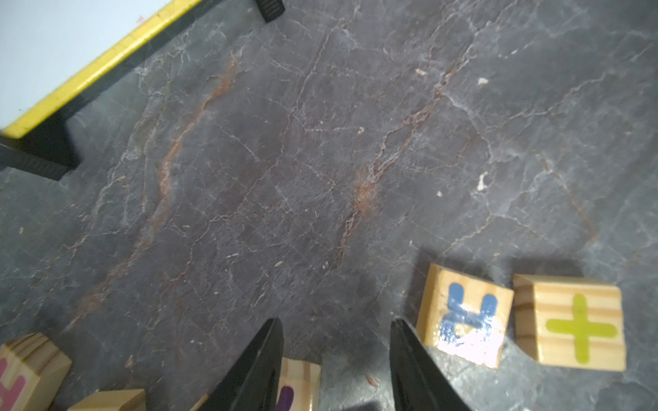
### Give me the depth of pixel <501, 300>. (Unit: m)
0.095 m

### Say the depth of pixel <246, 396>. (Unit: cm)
6.3 cm

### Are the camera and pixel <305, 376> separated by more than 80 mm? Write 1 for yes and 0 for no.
1

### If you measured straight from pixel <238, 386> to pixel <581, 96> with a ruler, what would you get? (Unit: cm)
17.5 cm

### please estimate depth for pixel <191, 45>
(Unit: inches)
5.5 in

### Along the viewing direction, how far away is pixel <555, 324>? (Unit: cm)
9.0 cm

